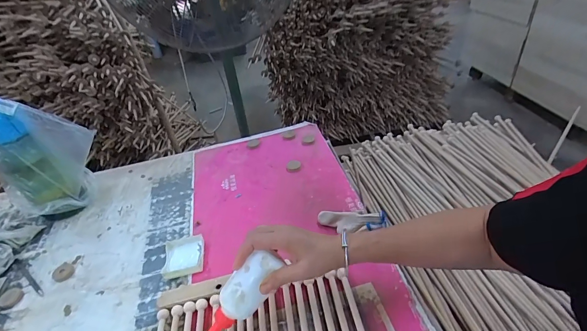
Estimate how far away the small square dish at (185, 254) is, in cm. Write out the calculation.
Edges: (183, 237), (182, 276)
Physical size ≈ 7.4 cm
Apparent size = √((183 - 182)² + (276 - 237)²) = 39 px
Focal length ≈ 310 px
Distance = focal length · physical size / apparent size = 310 · 7.4 / 39 = 58.8 cm
